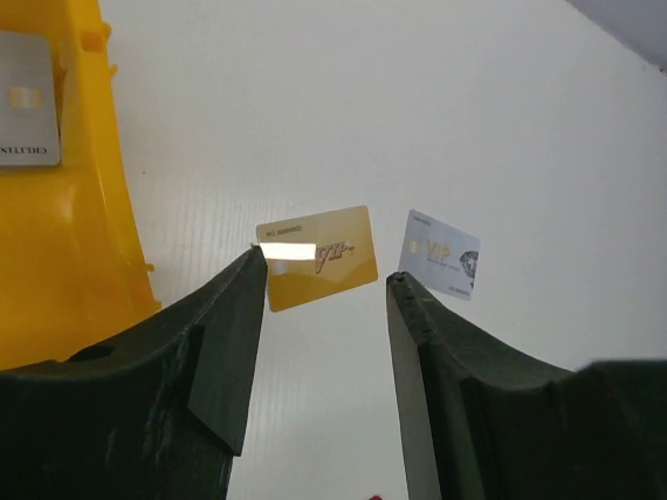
In this shot, the vertical image direction of the gold VIP card near column 318, row 254 with respect to the silver card near column 12, row 90 is down.
In image terms, to be aligned with the gripper, the silver card near column 12, row 90 must travel to the right.
The silver card near column 12, row 90 lies, in relation to the gold VIP card near column 318, row 254, on the left side of it in the image.
